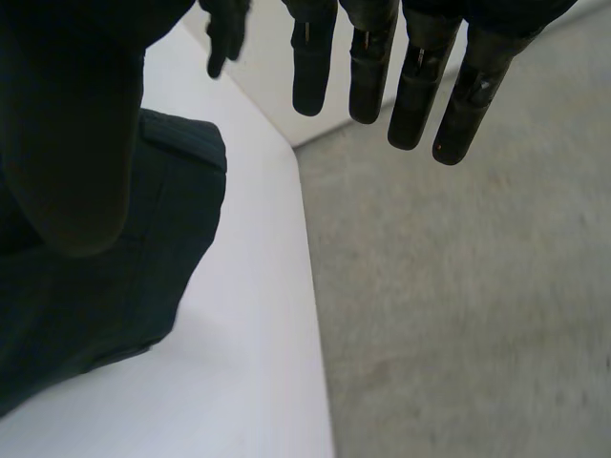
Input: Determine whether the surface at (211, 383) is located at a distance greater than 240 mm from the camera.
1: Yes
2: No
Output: 1
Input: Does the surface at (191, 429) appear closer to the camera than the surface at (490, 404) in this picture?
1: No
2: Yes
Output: 2
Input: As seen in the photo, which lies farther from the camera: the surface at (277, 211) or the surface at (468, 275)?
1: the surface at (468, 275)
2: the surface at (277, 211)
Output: 2
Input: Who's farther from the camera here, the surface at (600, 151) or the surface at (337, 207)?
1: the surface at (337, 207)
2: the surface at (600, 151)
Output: 1
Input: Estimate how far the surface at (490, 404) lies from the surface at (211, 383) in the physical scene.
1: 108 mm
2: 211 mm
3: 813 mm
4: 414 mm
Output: 4
